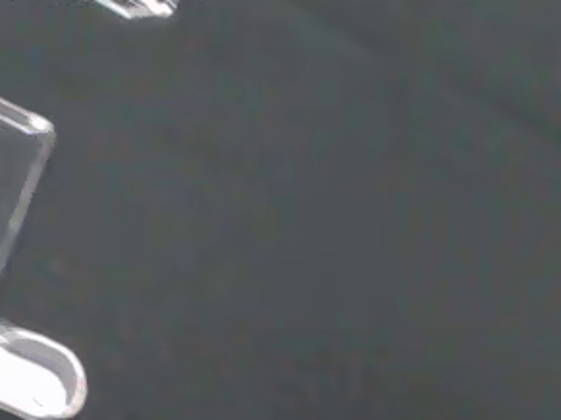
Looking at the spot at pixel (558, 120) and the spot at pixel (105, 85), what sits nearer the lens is the spot at pixel (105, 85).
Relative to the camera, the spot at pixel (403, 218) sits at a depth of 67.1 cm.
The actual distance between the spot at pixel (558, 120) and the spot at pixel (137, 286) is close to 34.4 cm.
